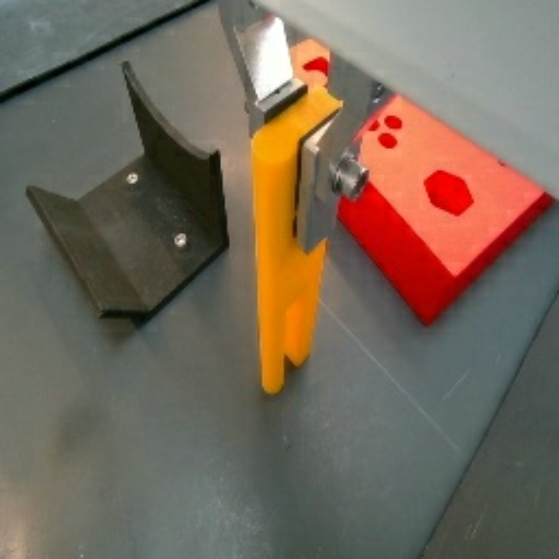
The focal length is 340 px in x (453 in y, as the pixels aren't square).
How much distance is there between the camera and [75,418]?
0.22 m

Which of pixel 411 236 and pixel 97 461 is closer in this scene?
pixel 97 461

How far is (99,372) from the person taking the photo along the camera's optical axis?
0.24 meters

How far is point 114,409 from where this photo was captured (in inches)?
8.96

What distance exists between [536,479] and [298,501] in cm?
12.9

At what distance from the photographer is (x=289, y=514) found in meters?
0.20

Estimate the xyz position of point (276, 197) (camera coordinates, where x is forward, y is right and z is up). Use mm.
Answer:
(125, 1, 23)

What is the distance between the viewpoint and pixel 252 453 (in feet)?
0.71

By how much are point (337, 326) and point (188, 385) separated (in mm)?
113

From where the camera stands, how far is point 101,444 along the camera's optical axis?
21.8cm

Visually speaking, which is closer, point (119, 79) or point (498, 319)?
point (498, 319)

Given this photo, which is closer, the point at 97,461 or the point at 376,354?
the point at 97,461

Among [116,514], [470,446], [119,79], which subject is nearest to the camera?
[116,514]

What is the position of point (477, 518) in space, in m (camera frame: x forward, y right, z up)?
(0.184, 0.111, -0.097)

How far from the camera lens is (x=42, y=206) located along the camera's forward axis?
10.09 inches

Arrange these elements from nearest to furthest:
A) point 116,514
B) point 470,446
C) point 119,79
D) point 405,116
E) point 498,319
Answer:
point 116,514, point 470,446, point 498,319, point 405,116, point 119,79

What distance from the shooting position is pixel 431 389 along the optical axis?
0.778ft

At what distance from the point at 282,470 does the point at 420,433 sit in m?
0.09

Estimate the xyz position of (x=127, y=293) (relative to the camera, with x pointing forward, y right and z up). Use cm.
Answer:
(25.1, -10.7, -0.7)

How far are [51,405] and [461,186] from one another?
1.040 ft

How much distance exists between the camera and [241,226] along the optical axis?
0.986 ft

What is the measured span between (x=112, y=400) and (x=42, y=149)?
23.0 centimetres

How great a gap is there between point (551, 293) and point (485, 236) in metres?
0.09
